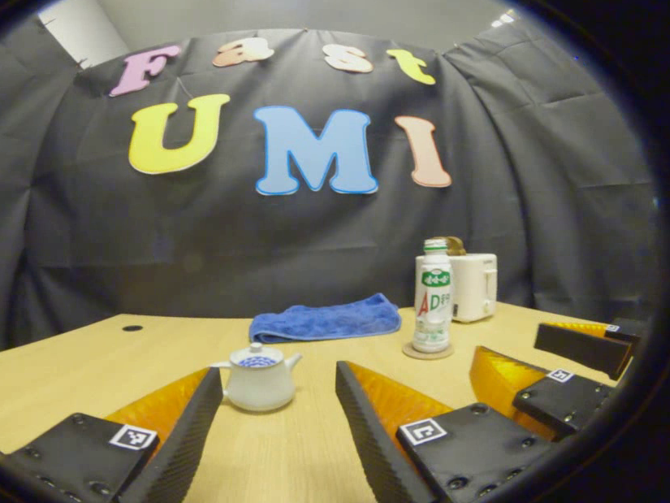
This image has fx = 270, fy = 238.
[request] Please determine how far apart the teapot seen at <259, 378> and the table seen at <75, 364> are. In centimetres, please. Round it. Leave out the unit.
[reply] 36
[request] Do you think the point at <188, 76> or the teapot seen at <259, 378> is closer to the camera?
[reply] teapot seen at <259, 378>
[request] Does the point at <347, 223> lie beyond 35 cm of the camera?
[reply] Yes.
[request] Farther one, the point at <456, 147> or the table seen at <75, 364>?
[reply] point at <456, 147>
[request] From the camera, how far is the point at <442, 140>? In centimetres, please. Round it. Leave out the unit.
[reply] 84
